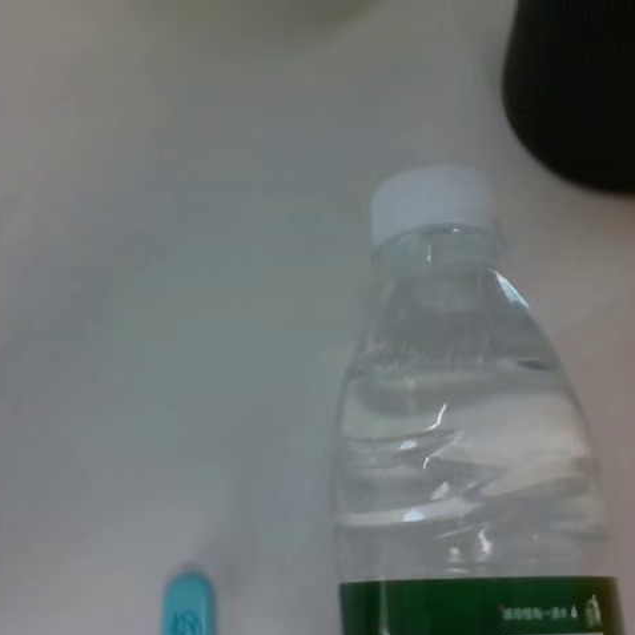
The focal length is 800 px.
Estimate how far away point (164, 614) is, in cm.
22.9
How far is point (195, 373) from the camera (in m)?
0.254
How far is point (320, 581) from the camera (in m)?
0.230
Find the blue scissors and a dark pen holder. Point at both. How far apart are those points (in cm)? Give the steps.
Blue scissors: at (188, 611), depth ~ 22.7 cm
Dark pen holder: at (602, 87), depth ~ 20.8 cm
Gap in the image plane ~ 17.8 cm
Depth gap = 22.7 - 20.8 = 1.9 cm
Straight-line distance = sqrt(gap in the image plane**2 + depth gap**2) = sqrt(17.8**2 + 1.9**2) = 17.9 cm
